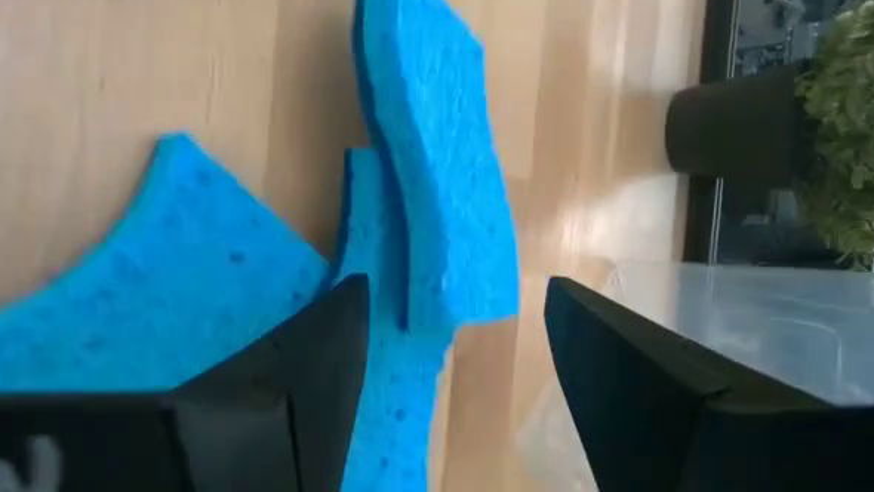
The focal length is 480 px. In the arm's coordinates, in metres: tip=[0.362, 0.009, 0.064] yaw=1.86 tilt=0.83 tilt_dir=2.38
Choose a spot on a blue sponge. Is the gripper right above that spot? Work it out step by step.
Blue sponge: pixel (202, 271)
Where the gripper would land: (308, 281)
Offset right in the picture ≈ -0.035 m
Offset up in the picture ≈ 0.005 m
Picture right, in the arm's axes = (cos(yaw), sin(yaw)) = (cos(1.86), sin(1.86)) = (-0.285, 0.958)
Picture up, in the arm's axes = (-sin(yaw), cos(yaw)) = (-0.958, -0.285)
Move = offset right × picture right + offset up × picture up = -0.035 × (-0.285, 0.958) + 0.005 × (-0.958, -0.285) = (0.005, -0.035) m
Goal = tip + move = (0.362, 0.009) + (0.005, -0.035) = (0.367, -0.026) m
Distance to move = √(0.005² + (-0.035)²) = 0.035 m
Lined up (within 0.02 m)? 0.035 ≥ 0.02, so no
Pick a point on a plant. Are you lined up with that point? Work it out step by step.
Plant: pixel (845, 83)
Where the gripper would land: (308, 281)
Offset right in the picture ≈ 0.243 m
Offset up in the picture ≈ 0.094 m
Picture right, in the arm's axes = (cos(yaw), sin(yaw)) = (cos(1.86), sin(1.86)) = (-0.285, 0.958)
Picture up, in the arm's axes = (-sin(yaw), cos(yaw)) = (-0.958, -0.285)
Move = offset right × picture right + offset up × picture up = 0.243 × (-0.285, 0.958) + 0.094 × (-0.958, -0.285) = (-0.159, 0.206) m
Goal = tip + move = (0.362, 0.009) + (-0.159, 0.206) = (0.203, 0.215) m
Distance to move = √((-0.159)² + 0.206²) = 0.260 m
Lined up (within 0.02 m)? 0.260 ≥ 0.02, so no
